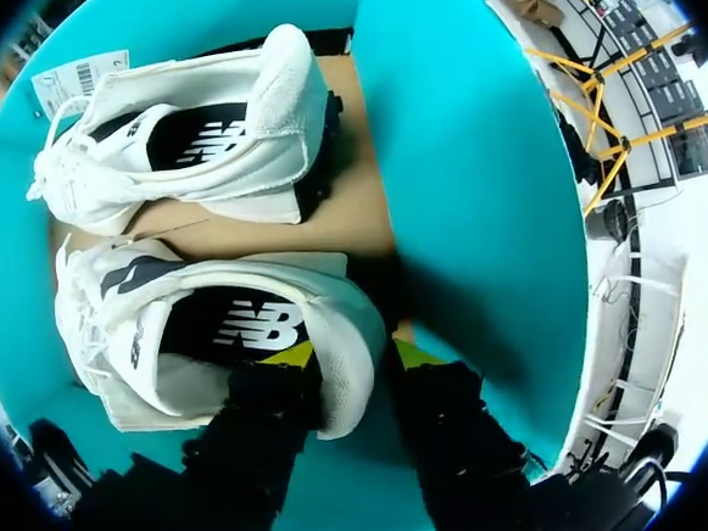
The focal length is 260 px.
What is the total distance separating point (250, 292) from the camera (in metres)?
0.139

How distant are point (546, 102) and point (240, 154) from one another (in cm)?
10.8

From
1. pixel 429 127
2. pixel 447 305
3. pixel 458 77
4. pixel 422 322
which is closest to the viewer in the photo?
pixel 458 77

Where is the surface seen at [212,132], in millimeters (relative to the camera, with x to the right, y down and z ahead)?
(-90, -83, 130)

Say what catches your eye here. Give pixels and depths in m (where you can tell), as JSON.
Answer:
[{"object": "shoebox", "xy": [477, 146], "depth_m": 0.076}, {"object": "paper tag", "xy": [82, 80]}]

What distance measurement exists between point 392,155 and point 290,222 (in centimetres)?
8.2

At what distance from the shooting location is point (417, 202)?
0.451 feet

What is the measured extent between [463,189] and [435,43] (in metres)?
0.065

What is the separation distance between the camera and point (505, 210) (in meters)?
0.072

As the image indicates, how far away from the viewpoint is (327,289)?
0.095m

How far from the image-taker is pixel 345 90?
0.584 ft

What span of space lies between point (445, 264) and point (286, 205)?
4.04 inches

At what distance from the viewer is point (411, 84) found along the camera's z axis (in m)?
0.104

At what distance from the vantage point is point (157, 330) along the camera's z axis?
83mm

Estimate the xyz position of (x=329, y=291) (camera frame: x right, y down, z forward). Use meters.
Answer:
(-0.009, 0.010, 0.095)

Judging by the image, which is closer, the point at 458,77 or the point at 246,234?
the point at 458,77

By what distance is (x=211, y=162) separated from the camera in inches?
3.65

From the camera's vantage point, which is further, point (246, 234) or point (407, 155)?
point (246, 234)
